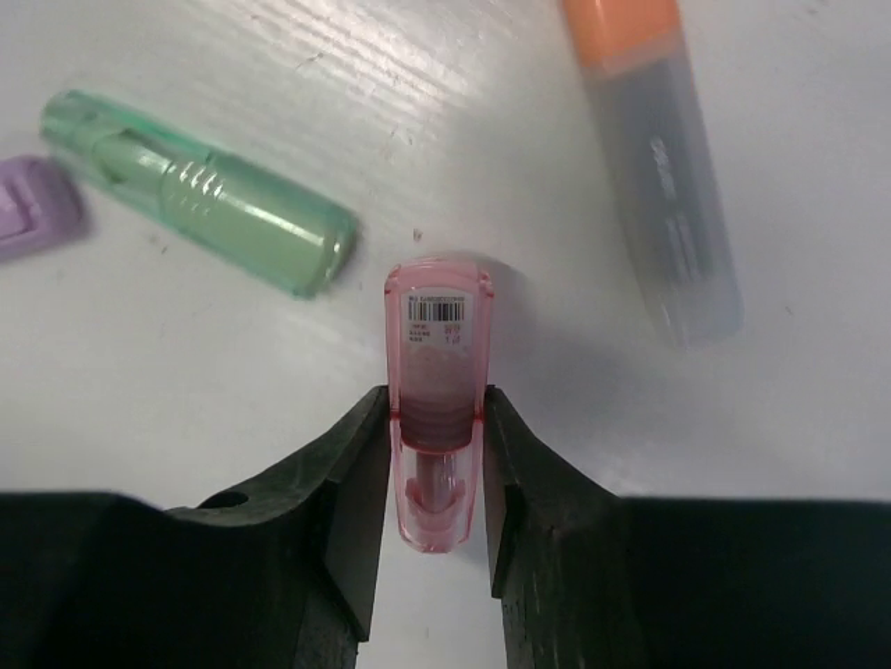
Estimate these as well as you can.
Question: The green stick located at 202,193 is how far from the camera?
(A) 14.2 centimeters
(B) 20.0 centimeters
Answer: (A)

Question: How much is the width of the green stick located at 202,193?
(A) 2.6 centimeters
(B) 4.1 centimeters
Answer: (A)

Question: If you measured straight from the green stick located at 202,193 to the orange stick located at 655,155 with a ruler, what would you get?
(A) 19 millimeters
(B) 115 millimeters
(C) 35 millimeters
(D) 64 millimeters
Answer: (B)

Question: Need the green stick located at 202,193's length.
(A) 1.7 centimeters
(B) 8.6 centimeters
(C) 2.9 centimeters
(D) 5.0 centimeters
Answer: (B)

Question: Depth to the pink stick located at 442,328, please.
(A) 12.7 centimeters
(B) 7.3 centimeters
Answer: (A)

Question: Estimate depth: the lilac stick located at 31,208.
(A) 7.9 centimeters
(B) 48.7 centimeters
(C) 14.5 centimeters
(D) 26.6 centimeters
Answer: (C)

